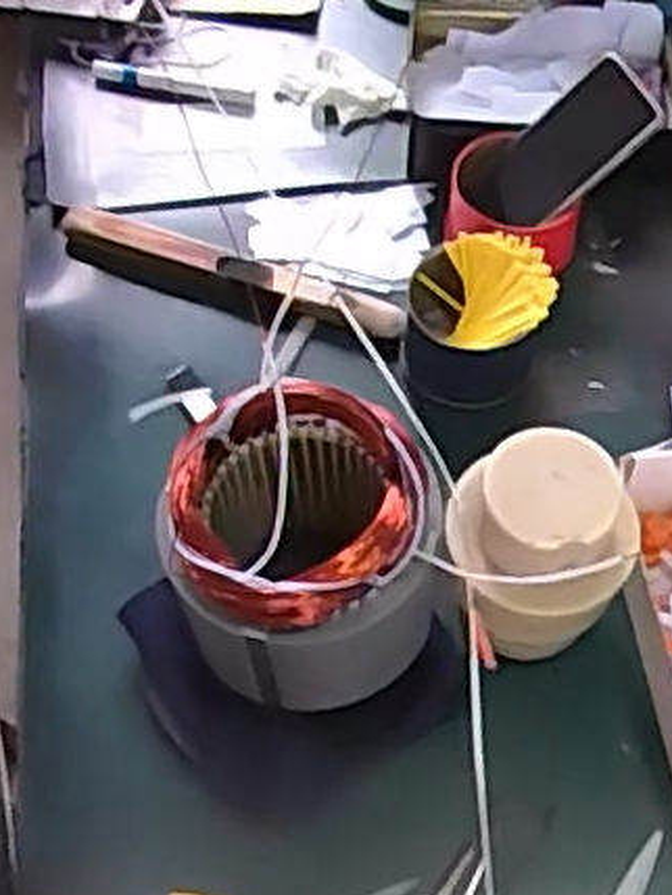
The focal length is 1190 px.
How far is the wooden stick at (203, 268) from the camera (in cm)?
91.2
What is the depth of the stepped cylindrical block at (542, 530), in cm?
70.7
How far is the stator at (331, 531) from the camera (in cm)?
69.4
